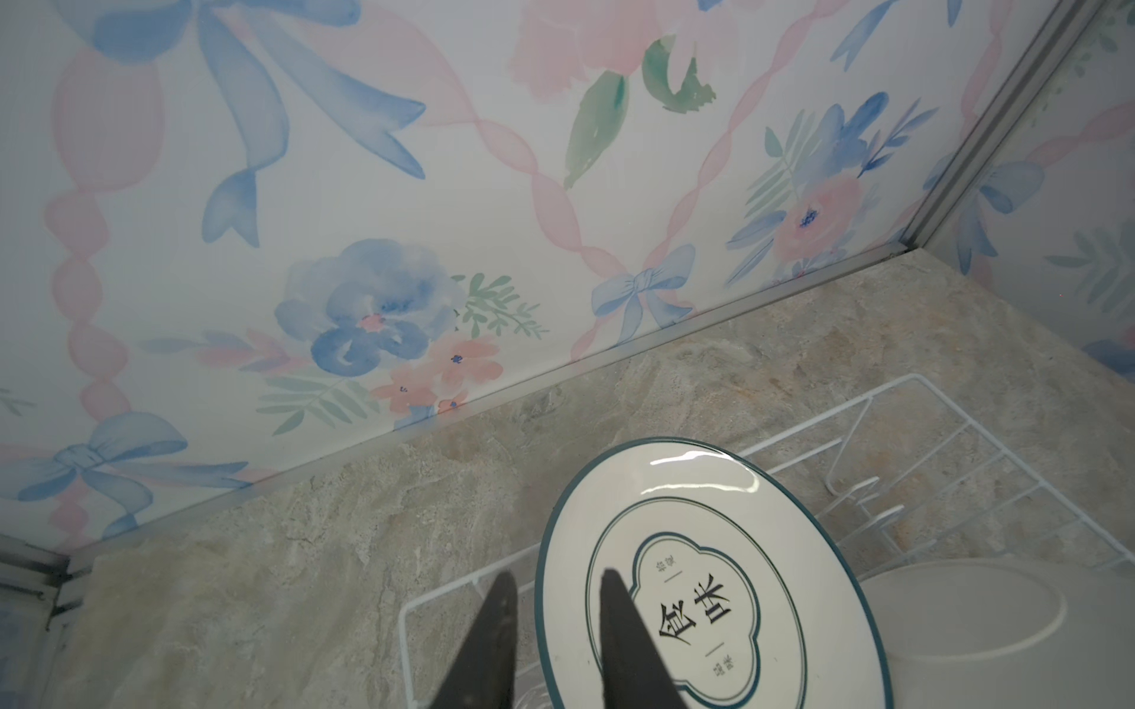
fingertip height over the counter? 0.289m.
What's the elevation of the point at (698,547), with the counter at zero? 0.115m.
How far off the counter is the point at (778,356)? 0.000m.
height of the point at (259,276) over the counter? 0.207m.
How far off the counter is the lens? 0.394m.
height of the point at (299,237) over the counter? 0.228m.
